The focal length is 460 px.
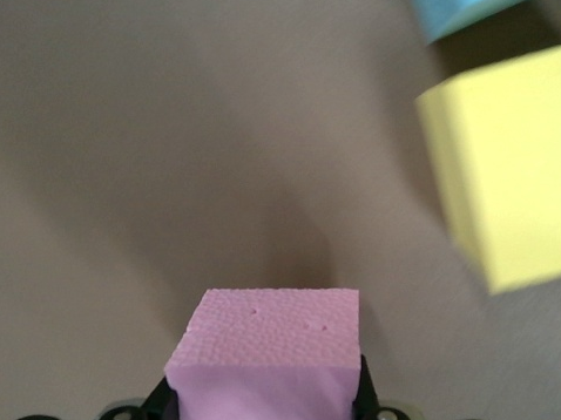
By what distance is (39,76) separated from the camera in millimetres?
208

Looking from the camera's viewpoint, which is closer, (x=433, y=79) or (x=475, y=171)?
(x=475, y=171)

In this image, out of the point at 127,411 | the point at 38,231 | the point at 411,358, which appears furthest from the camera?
the point at 38,231

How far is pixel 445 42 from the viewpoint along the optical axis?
0.176 metres

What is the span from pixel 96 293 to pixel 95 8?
5.09 inches

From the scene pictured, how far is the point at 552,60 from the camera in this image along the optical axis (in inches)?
4.57

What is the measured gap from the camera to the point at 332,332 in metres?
0.133

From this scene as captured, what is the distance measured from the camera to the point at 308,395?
0.117m

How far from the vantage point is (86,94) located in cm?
20.5

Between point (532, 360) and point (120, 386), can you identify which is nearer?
point (532, 360)

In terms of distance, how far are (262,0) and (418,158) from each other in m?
0.090

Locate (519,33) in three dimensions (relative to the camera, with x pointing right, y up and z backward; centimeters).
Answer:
(9.1, 6.7, -17.0)

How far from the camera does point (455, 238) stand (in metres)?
0.188

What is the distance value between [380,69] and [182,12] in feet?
0.280

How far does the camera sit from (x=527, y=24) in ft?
0.553

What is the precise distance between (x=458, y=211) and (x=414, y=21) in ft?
0.250

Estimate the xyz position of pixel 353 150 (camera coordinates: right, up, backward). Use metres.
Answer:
(0.031, 0.025, -0.190)

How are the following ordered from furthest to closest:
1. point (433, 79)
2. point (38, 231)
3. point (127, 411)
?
point (38, 231)
point (433, 79)
point (127, 411)

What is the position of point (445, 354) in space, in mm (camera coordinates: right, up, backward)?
(74, -65, -198)

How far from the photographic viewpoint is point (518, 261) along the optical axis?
0.415ft

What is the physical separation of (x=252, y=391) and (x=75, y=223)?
5.50 inches

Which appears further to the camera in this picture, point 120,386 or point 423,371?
point 120,386
